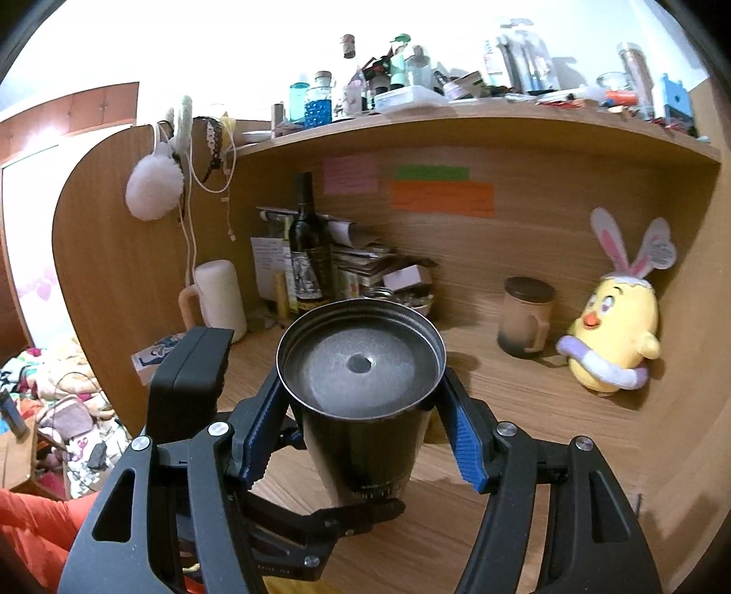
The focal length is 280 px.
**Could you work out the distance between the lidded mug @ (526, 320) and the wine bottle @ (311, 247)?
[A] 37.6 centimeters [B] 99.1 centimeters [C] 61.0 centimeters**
[A] 37.6 centimeters

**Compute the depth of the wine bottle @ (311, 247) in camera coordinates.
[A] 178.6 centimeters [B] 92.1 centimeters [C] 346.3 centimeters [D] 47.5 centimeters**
[D] 47.5 centimeters

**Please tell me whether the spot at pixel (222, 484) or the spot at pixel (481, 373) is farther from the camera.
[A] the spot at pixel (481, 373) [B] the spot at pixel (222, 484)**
[A] the spot at pixel (481, 373)

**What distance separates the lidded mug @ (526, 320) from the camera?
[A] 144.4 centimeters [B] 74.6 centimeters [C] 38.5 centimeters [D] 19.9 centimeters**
[C] 38.5 centimeters

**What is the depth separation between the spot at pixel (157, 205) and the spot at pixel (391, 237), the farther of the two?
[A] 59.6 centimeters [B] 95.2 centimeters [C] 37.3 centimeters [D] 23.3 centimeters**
[D] 23.3 centimeters

